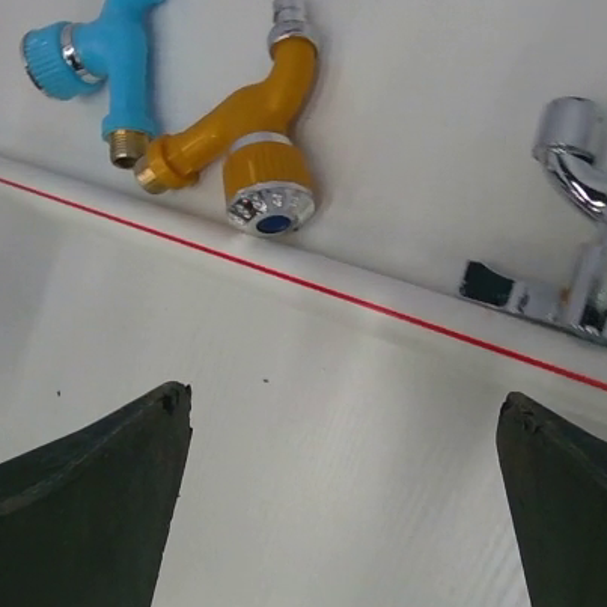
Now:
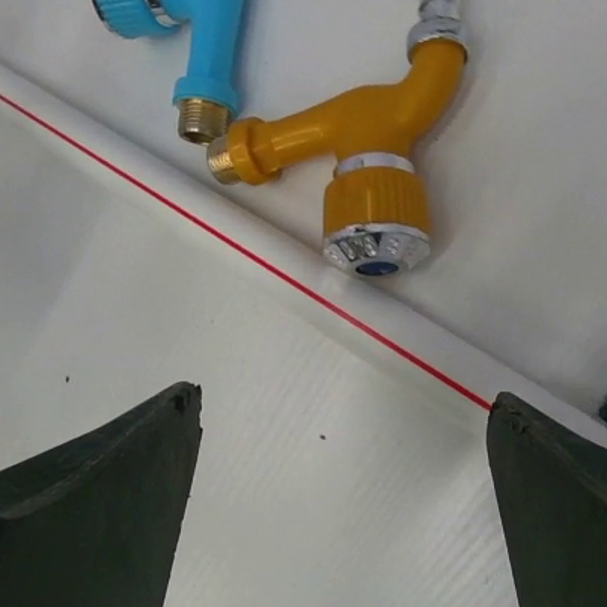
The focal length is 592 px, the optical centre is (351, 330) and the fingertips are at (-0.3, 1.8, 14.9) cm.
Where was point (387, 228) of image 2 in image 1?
[269, 185]
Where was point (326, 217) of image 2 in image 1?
[225, 191]
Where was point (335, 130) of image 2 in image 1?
[224, 126]
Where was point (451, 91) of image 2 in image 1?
[309, 78]
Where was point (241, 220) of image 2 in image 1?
[173, 218]
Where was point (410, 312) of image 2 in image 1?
[316, 257]
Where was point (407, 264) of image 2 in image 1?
[297, 215]
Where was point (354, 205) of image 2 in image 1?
[241, 173]
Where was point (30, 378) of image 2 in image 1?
[28, 402]
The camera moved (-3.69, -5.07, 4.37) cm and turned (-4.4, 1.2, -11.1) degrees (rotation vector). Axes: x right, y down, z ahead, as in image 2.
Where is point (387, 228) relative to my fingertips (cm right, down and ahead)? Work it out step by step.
Same point in image 1: (269, 185)
Lens distortion: small
Corrected for the turn = (269, 185) rotated by (4.4, -1.2, 11.1) degrees = (289, 121)
Parallax in y = 121 - 228 = -107 px
Pixels from centre = 121 - 330 = -209 px
Depth = (focal length · move down - pixels from centre · move ahead) / parallax = (592 · (-5.07) - (-209) · 4.37) / (-107) = (-3001.44 - (-913.33)) / (-107) = -2088.11 / (-107) = 19.5 cm
Right of the camera = (x - centre x) · depth / focal length = (387 - 351) · 19.5 / 592 = 1.2 cm
Down from the camera = (y - centre y) · depth / focal length = (228 - 330) · 19.5 / 592 = -3.4 cm
From the fingertips = (right, down, depth) - fingertips = (1.2, -3.4, 19.5) - (-0.3, 1.8, 14.9) = (1.5, -5.2, 4.6) cm
Is that point where the fingertips would close? no
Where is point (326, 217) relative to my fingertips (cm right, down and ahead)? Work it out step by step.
Same point in image 1: (225, 191)
Lens distortion: small
Corrected for the turn = (225, 191) rotated by (4.4, -1.2, 11.1) degrees = (243, 118)
Parallax in y = 118 - 217 = -99 px
Pixels from centre = 118 - 330 = -212 px
Depth = (focal length · move down - pixels from centre · move ahead) / parallax = (592 · (-5.07) - (-212) · 4.37) / (-99) = (-3001.44 - (-926.44)) / (-99) = -2075 / (-99) = 21.0 cm
Right of the camera = (x - centre x) · depth / focal length = (326 - 351) · 21.0 / 592 = -0.9 cm
Down from the camera = (y - centre y) · depth / focal length = (217 - 330) · 21.0 / 592 = -4.0 cm
From the fingertips = (right, down, depth) - fingertips = (-0.9, -4.0, 21.0) - (-0.3, 1.8, 14.9) = (-0.6, -5.8, 6.1) cm
Is that point where the fingertips would close? no
